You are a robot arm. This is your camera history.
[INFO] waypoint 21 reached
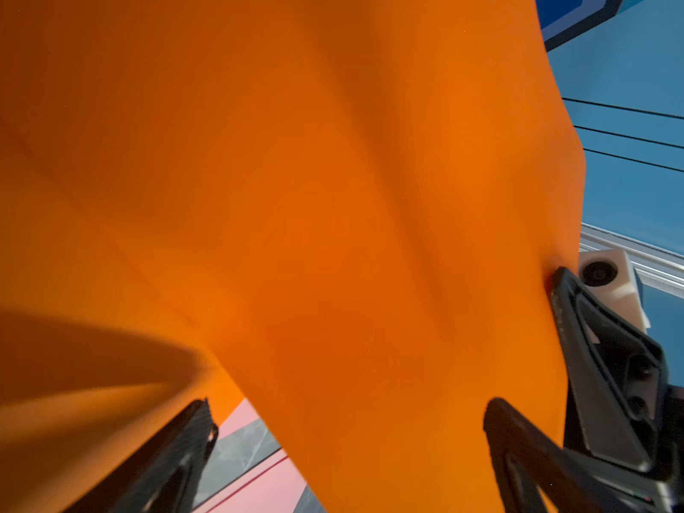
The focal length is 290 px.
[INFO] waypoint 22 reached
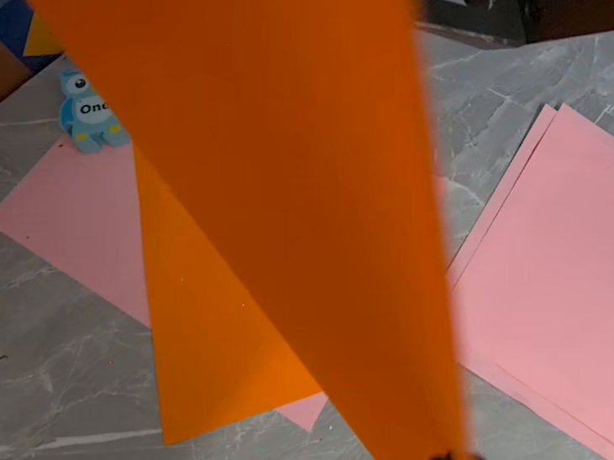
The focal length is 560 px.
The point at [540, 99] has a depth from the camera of 19.0 in.
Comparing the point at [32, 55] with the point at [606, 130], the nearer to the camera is the point at [606, 130].
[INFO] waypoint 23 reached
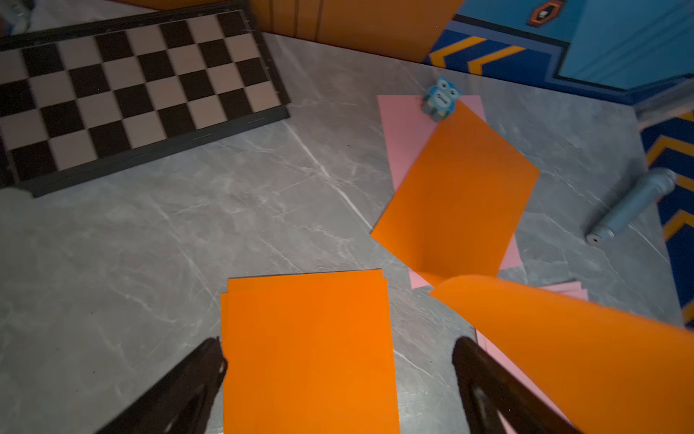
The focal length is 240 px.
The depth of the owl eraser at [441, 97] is 16.2 in.
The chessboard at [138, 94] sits 11.3 in from the camera.
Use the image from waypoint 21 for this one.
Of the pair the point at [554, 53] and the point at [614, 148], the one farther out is the point at [614, 148].
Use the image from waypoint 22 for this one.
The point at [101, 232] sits 19.8 in from the camera.
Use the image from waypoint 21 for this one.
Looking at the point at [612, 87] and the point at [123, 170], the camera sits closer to the point at [123, 170].
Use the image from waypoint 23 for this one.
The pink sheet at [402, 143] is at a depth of 15.8 in.
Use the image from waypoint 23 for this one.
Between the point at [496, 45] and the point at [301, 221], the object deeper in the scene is the point at [496, 45].
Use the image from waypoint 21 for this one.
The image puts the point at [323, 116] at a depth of 3.4 in.
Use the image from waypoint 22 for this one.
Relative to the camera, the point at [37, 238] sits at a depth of 20.0 in.
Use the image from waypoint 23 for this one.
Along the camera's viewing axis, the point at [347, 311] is 13.1 in out.
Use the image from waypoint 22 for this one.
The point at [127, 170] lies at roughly 20.3 in from the camera.
